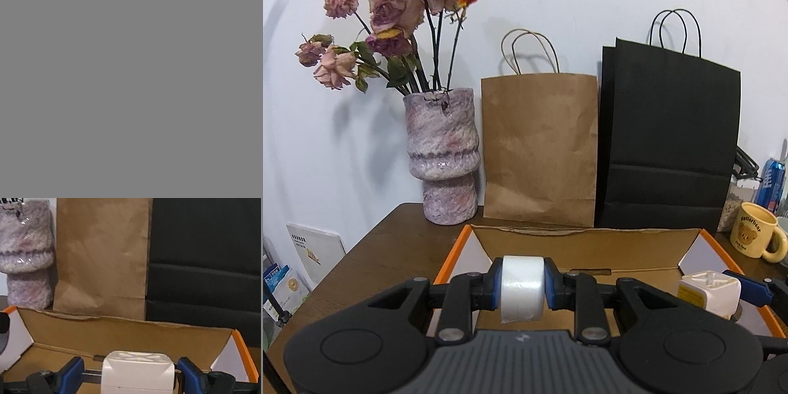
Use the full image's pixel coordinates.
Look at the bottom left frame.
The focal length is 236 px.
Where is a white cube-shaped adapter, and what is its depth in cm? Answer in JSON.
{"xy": [138, 378], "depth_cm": 12.2}
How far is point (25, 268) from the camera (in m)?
0.44
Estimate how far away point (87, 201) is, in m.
0.43
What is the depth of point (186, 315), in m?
0.40
